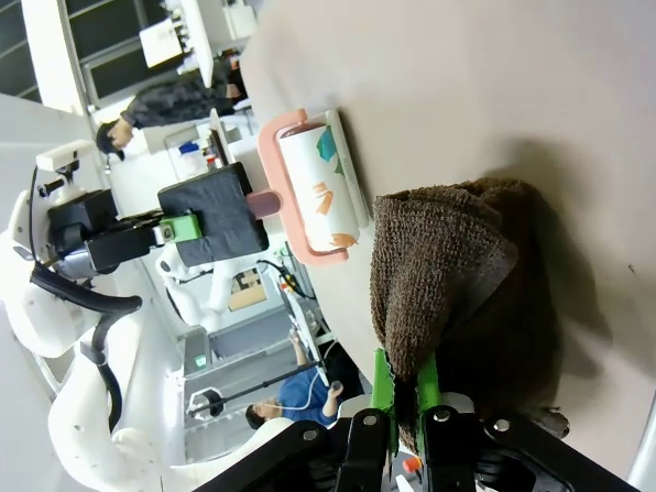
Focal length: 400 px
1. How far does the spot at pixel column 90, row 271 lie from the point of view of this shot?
The depth is 35.7 cm.
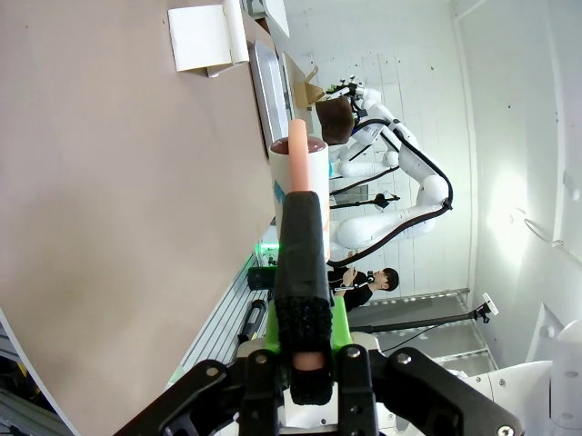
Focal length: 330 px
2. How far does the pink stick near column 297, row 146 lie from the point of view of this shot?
The depth is 19.1 cm.
